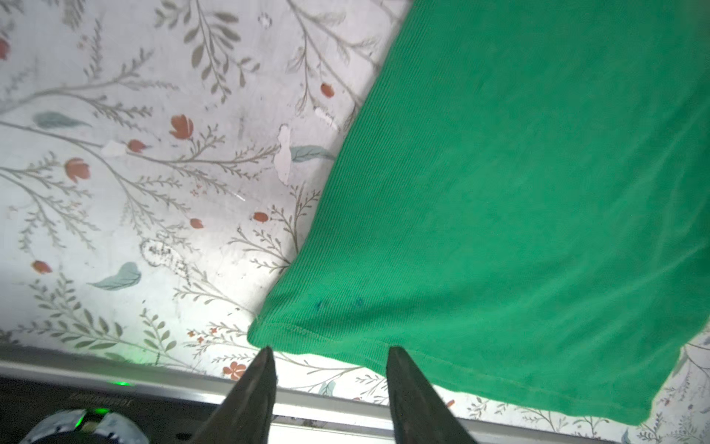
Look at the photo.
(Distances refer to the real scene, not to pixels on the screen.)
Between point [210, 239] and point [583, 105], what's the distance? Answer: roughly 249 millimetres
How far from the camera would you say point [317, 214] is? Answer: roughly 155 millimetres
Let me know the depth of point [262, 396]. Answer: roughly 77 millimetres
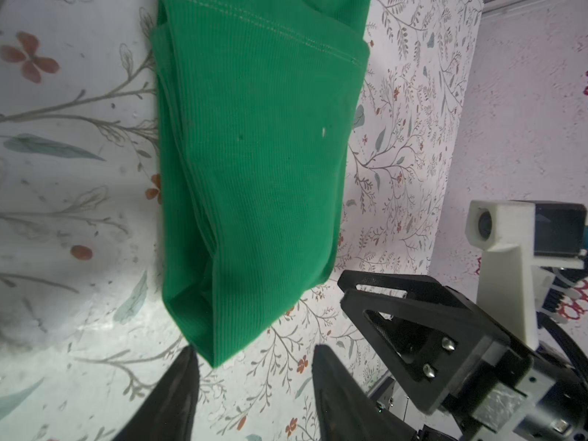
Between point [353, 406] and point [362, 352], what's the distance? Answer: roughly 351 millimetres
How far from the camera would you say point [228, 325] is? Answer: roughly 118 millimetres
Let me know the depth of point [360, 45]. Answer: roughly 174 millimetres
